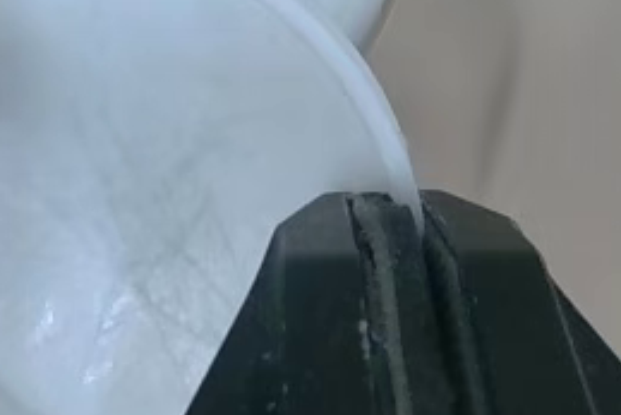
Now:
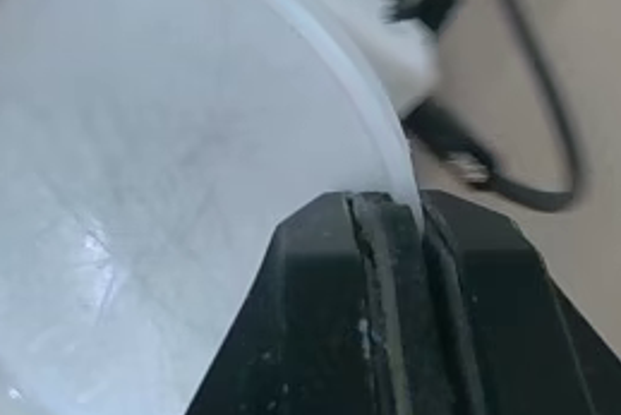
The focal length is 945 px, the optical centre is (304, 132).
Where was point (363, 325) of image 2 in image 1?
on the gripper
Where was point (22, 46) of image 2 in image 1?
moved
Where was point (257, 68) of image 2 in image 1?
moved
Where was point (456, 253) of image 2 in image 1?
on the gripper
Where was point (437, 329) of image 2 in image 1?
on the gripper
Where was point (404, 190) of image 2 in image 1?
on the gripper
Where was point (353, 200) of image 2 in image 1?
on the gripper
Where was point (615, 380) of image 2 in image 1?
on the gripper
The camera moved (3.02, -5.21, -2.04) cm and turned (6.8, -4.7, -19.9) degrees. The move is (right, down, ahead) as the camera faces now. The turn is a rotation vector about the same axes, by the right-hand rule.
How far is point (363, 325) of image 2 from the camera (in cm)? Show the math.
Match in image 1: it moves with the camera, so can't triangulate
Depth by eye ≈ 6.8 cm
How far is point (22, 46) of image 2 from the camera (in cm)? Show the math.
Match in image 1: it moved, so can't triangulate
Depth by eye ≈ 11.7 cm
